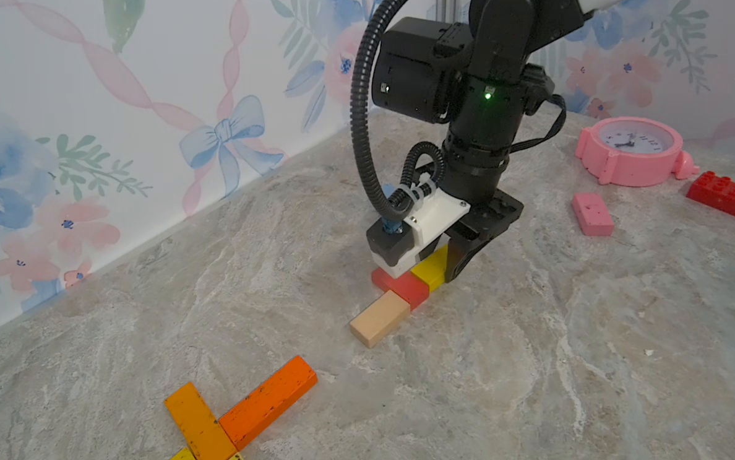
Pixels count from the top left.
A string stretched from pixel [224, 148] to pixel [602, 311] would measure 528 millimetres.
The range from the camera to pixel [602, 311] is 423 millimetres.
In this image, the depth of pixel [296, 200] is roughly 599 millimetres.
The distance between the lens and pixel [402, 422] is 350 millimetres.
